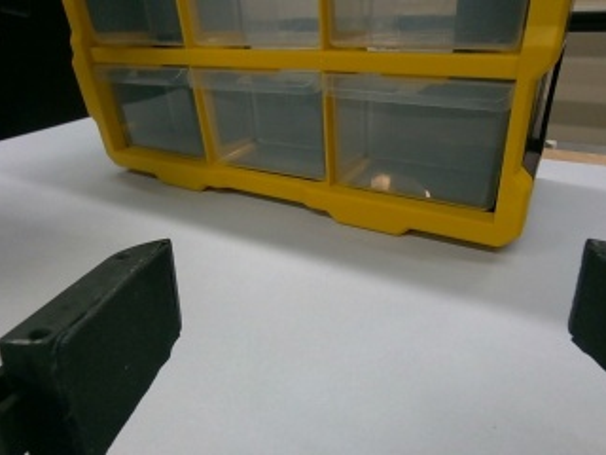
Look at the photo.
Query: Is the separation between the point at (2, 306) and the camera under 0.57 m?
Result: yes
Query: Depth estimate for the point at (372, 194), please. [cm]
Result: Estimated at 29.1 cm.
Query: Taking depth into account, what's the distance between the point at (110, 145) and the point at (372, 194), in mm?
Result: Looks like 278 mm.
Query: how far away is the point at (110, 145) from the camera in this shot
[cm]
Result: About 42.2 cm from the camera.
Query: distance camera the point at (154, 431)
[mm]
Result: Roughly 172 mm.
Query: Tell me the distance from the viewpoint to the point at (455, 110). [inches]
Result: 9.4 in or so.
